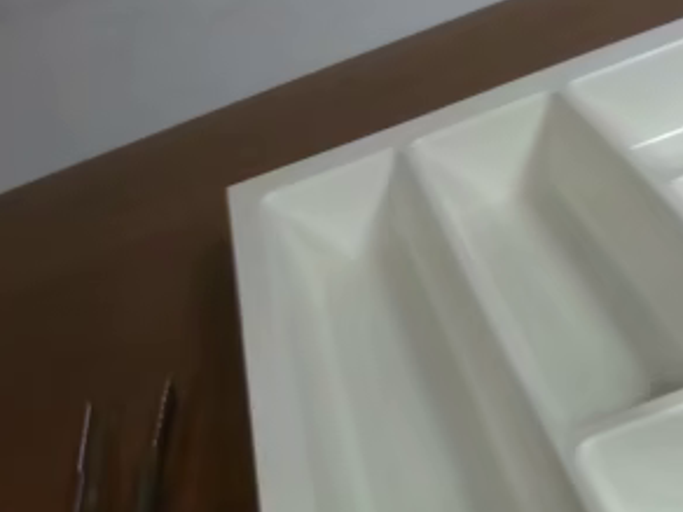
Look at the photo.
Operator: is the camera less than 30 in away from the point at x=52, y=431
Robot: yes
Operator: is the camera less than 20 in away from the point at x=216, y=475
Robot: yes
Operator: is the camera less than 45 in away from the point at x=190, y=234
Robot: yes
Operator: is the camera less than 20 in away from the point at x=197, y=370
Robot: yes
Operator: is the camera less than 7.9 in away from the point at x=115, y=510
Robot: no
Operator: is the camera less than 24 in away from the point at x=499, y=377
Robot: yes
